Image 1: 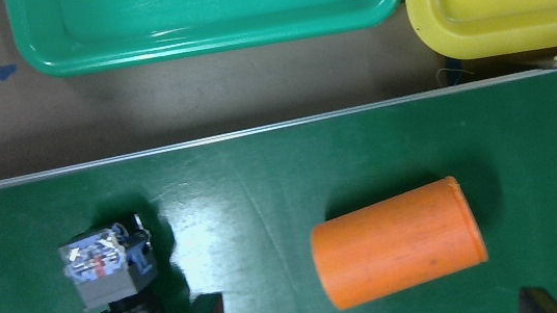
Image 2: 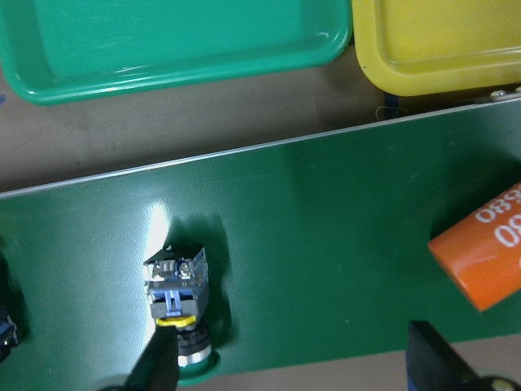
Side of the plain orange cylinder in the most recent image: right.
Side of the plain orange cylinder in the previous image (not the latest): right.
